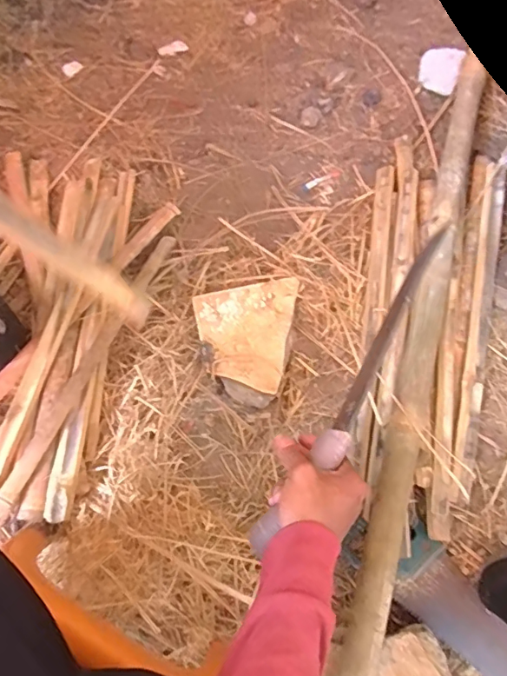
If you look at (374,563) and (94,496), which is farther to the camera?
(94,496)

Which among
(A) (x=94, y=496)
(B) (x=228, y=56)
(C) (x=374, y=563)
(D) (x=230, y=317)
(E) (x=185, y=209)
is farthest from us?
(B) (x=228, y=56)

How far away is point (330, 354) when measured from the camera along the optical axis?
0.70 m

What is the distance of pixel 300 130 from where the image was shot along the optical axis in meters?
0.81

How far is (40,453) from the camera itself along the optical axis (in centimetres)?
59.7

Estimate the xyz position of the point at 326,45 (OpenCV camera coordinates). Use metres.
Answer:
(0.126, -0.503, 0.854)

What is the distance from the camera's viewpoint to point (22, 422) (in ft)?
2.02

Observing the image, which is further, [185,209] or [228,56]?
[228,56]

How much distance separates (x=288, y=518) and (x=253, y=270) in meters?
0.41

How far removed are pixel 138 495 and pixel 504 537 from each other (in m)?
0.47

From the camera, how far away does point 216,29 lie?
0.86 metres

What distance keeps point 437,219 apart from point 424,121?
0.22 m

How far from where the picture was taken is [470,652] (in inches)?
23.68

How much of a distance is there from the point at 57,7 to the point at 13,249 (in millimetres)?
460

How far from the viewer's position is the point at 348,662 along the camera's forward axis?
520mm

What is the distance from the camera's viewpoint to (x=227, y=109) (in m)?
0.83

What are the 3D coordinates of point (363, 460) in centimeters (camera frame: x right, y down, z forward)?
(14.0, 15.6, 63.1)

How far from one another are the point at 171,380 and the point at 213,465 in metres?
0.13

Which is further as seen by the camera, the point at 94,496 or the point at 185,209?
the point at 185,209

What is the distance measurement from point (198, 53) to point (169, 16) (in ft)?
0.34

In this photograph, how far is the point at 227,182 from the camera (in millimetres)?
779

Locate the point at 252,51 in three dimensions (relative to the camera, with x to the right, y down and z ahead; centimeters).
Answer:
(-0.2, -49.4, 85.6)

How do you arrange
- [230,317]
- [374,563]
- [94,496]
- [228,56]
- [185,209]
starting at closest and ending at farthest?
1. [374,563]
2. [94,496]
3. [230,317]
4. [185,209]
5. [228,56]
